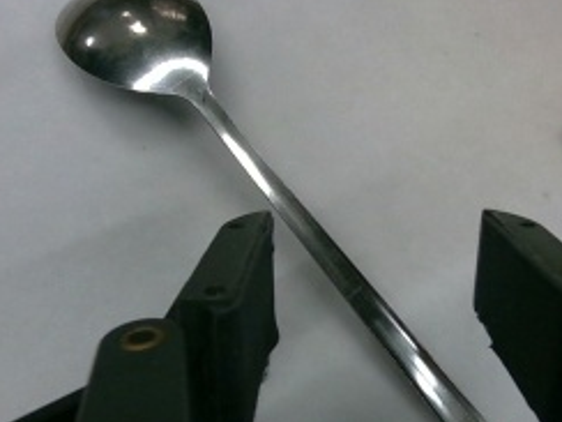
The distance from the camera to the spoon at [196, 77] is 0.136 meters.
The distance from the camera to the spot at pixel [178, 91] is 0.135 meters.
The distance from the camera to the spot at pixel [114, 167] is 0.137 meters.
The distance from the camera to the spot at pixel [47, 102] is 0.140 meters.
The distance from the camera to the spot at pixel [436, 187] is 0.142 meters.
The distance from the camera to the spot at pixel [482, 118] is 0.149 meters.
